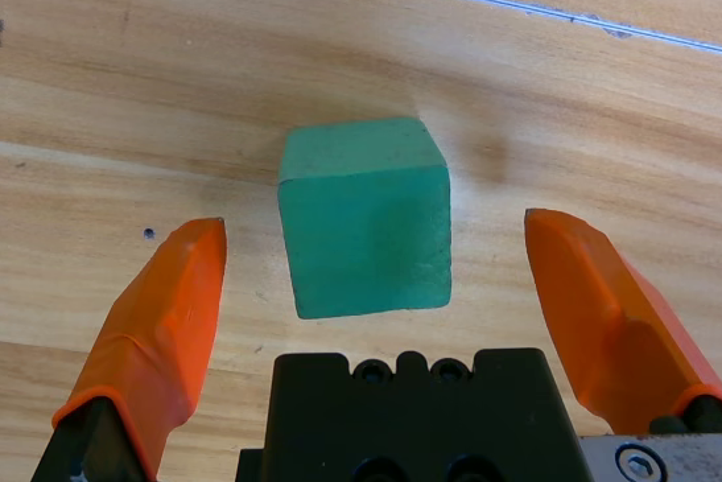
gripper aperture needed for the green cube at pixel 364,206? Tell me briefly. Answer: The physical width of the green cube at pixel 364,206 comes out to 4.0 centimetres.
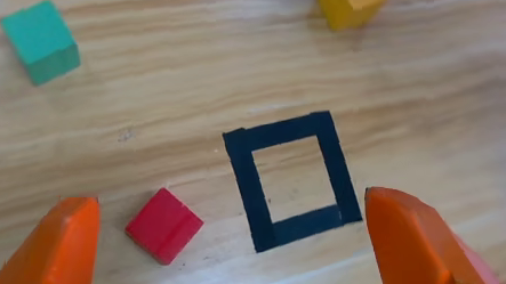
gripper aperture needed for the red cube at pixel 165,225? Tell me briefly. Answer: The physical width of the red cube at pixel 165,225 comes out to 3.9 centimetres.
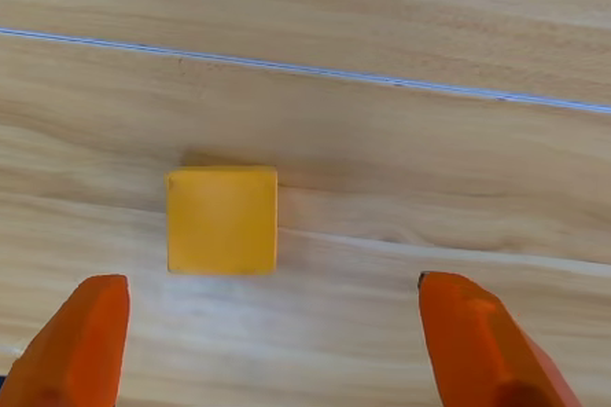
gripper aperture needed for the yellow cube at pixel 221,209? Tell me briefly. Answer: The physical width of the yellow cube at pixel 221,209 comes out to 4.0 centimetres.
